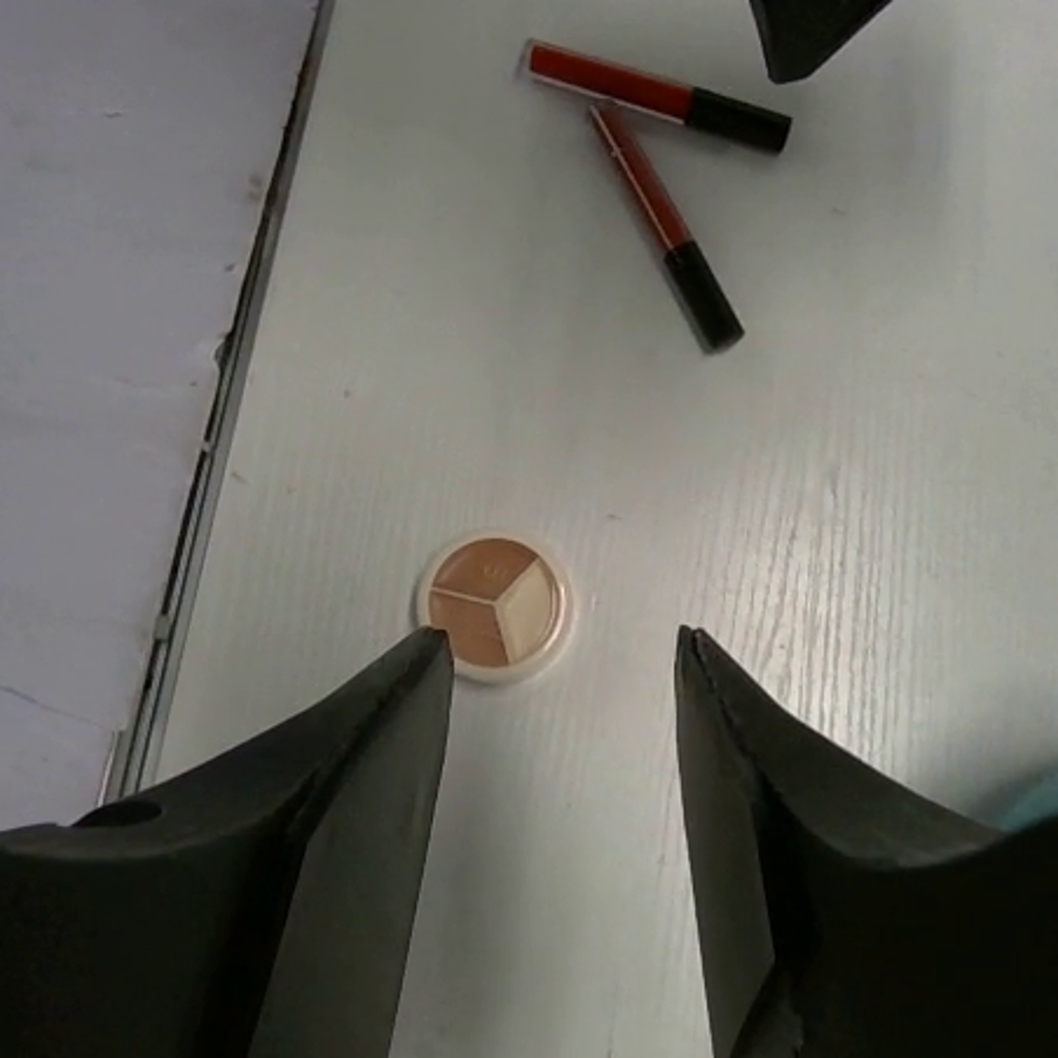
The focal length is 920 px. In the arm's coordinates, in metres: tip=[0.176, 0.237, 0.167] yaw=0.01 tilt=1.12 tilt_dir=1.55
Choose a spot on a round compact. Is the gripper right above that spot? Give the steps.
Round compact: pixel (495, 602)
Going straight down, the gripper lands at: (556, 711)
Gap right in the picture: about -0.020 m
Gap up in the picture: about 0.033 m
Picture right, in the arm's axes = (cos(yaw), sin(yaw)) = (cos(0.01), sin(0.01)) = (1.000, 0.010)
Picture up, in the arm's axes = (-sin(yaw), cos(yaw)) = (-0.010, 1.000)
Move = gap right * picture right + gap up * picture up = -0.020 * (1.000, 0.010) + 0.033 * (-0.010, 1.000) = (-0.020, 0.033) m
Goal = tip + move = (0.176, 0.237) + (-0.020, 0.033) = (0.156, 0.270) m
Length of the move = sqrt((-0.020)^2 + 0.033^2) = 0.039 m
Lined up (within 0.02 m)? 0.039 >= 0.02, so no
